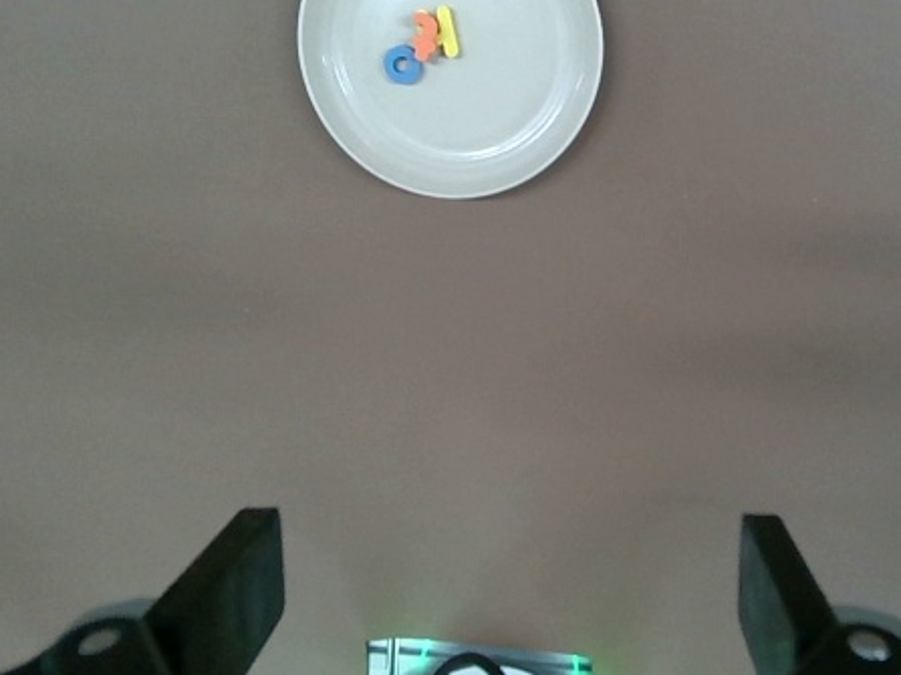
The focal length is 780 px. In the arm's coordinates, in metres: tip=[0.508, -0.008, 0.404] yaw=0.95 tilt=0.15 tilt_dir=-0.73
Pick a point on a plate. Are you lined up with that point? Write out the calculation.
Plate: pixel (490, 113)
Going straight down, the gripper lands at: (557, 179)
Error right in the image ≈ -0.045 m
Error up in the image ≈ 0.048 m
Image right, in the arm's axes = (cos(yaw), sin(yaw)) = (cos(0.95), sin(0.95)) = (0.582, 0.813)
Image up, in the arm's axes = (-sin(yaw), cos(yaw)) = (-0.813, 0.582)
Move = error right · image right + error up · image up = -0.045 · (0.582, 0.813) + 0.048 · (-0.813, 0.582) = (-0.065, -0.009) m
Goal = tip + move = (0.508, -0.008) + (-0.065, -0.009) = (0.443, -0.017) m
Distance to move = √((-0.065)² + (-0.009)²) = 0.066 m
Lined up (within 0.02 m)? 0.066 ≥ 0.02, so no
